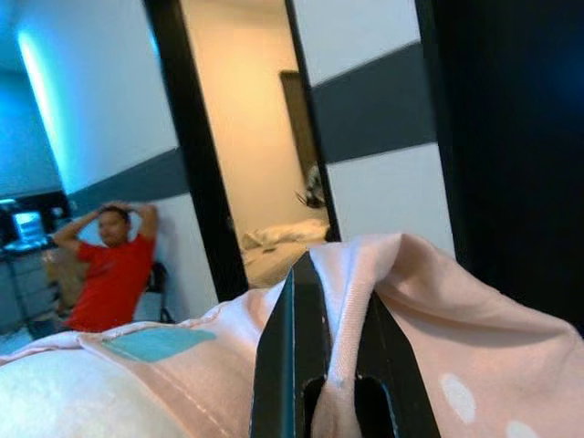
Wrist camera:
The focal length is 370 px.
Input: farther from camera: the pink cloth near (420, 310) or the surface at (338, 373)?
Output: The pink cloth near (420, 310).
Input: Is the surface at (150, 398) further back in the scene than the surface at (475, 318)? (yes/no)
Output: No.
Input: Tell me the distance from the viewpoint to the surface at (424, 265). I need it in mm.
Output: 104 mm.
